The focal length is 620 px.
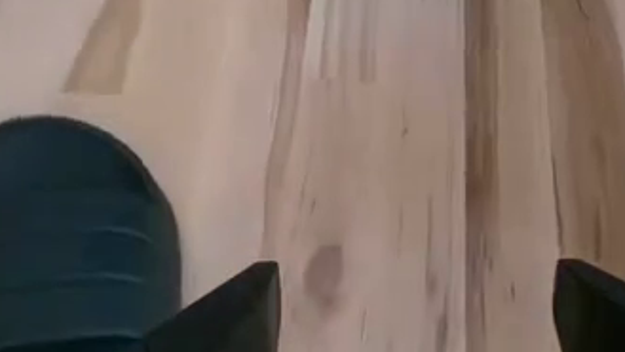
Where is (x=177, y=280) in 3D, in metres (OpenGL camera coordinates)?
(-0.058, -0.046, -0.274)

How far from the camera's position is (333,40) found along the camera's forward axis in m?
0.34

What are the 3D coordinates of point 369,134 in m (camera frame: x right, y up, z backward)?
(0.030, 0.021, -0.317)

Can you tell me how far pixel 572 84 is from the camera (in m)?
0.32

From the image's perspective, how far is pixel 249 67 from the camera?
0.34 meters

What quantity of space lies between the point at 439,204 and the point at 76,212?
0.16m

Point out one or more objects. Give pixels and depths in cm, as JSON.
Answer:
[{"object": "loose black slide", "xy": [33, 265], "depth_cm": 23.7}]

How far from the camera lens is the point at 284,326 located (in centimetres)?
27.7

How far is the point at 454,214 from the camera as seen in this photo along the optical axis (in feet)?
0.97

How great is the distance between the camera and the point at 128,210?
26.2 cm

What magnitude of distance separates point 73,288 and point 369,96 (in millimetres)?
172

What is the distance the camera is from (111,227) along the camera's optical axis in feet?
0.82

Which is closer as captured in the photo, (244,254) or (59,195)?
(59,195)

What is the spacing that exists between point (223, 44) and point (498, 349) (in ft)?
0.70

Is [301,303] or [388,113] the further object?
[388,113]

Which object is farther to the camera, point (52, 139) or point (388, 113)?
point (388, 113)

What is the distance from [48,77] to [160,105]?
0.07 m

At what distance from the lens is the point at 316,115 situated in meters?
0.32
